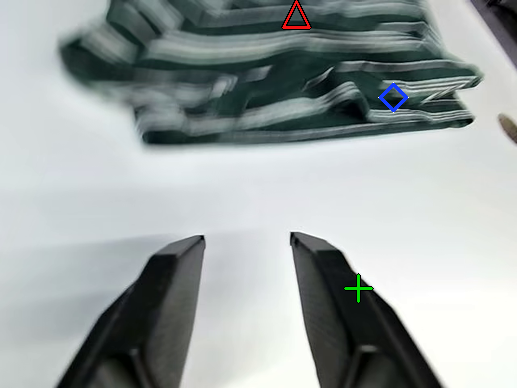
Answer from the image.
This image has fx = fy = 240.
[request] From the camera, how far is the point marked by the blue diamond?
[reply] ~231 millimeters
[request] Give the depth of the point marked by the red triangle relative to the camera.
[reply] ~228 millimeters
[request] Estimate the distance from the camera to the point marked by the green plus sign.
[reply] ~65 millimeters
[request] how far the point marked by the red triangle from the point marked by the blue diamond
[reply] ~119 millimeters
